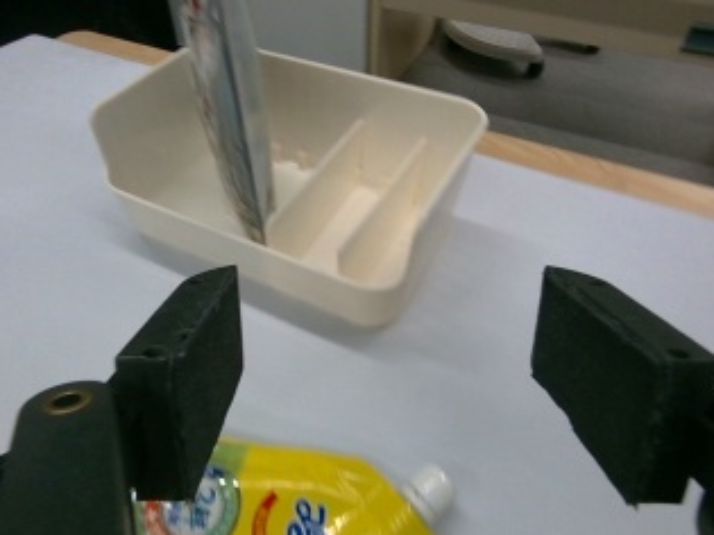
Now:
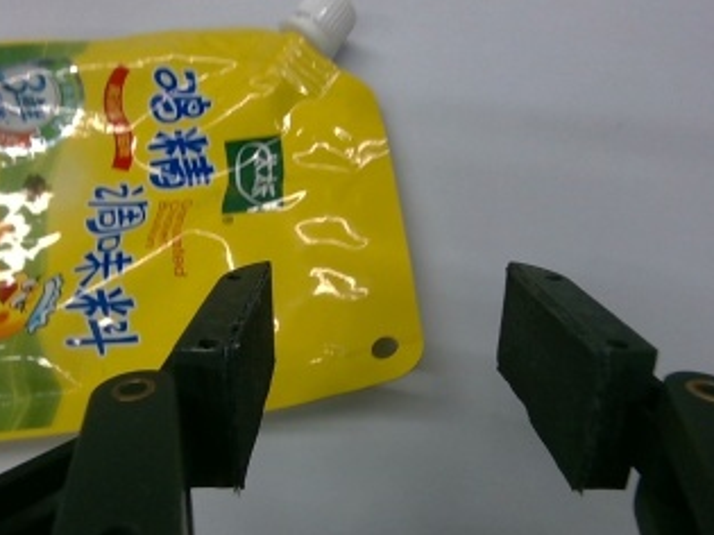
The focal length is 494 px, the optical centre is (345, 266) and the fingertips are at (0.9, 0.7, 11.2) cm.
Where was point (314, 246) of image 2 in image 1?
out of view
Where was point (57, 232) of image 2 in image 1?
out of view
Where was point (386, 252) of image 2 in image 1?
out of view
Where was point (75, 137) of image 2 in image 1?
out of view
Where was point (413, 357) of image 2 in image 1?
out of view
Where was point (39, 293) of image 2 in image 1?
out of view
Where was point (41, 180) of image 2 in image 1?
out of view
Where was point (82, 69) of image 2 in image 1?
[243, 485]
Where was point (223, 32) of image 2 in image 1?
[350, 469]
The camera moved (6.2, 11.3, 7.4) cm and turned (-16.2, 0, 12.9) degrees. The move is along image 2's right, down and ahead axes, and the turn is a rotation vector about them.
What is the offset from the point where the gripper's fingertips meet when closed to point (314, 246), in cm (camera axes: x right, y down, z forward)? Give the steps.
In image 1: out of view, so can't triangulate
Depth: about 14.5 cm
Right of the camera = (x - centre x) * depth / focal length = (314 - 345) * 14.5 / 494 = -0.9 cm
Down from the camera = (y - centre y) * depth / focal length = (246 - 266) * 14.5 / 494 = -0.6 cm
Offset = (right, down, depth) - fingertips = (-0.9, -0.6, 14.5) - (0.9, 0.7, 11.2) = (-1.8, -1.3, 3.3) cm
If I closed now, would that point be between the fingertips? no
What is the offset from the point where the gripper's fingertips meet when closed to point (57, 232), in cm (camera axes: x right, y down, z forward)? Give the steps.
In image 1: out of view, so can't triangulate
Depth: about 15.4 cm
Right of the camera = (x - centre x) * depth / focal length = (57 - 345) * 15.4 / 494 = -9.0 cm
Down from the camera = (y - centre y) * depth / focal length = (232 - 266) * 15.4 / 494 = -1.1 cm
Offset = (right, down, depth) - fingertips = (-9.0, -1.1, 15.4) - (0.9, 0.7, 11.2) = (-9.9, -1.8, 4.2) cm
If I closed now, would that point be between the fingertips? no
